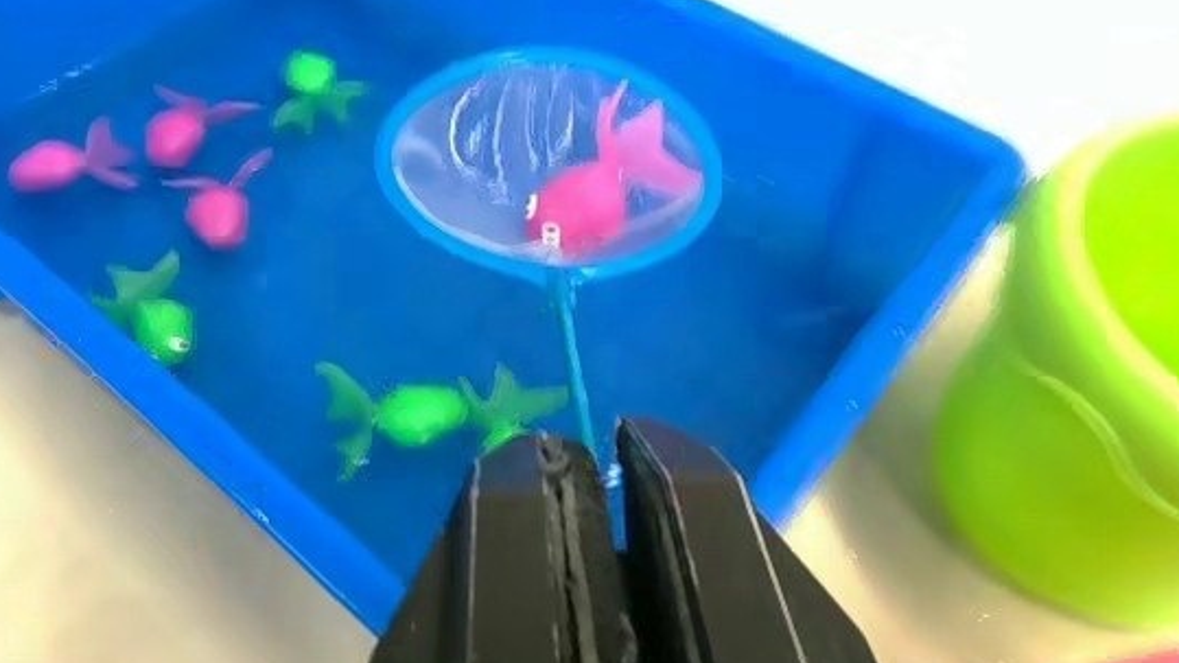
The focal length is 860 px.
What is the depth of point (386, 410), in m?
0.23
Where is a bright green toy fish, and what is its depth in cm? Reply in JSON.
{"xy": [412, 416], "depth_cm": 22.4}
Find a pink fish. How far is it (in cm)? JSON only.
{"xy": [49, 165], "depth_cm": 26.4}
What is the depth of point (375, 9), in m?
0.31
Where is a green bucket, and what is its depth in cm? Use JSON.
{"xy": [1094, 412], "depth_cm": 16.9}
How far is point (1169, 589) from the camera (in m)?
0.19
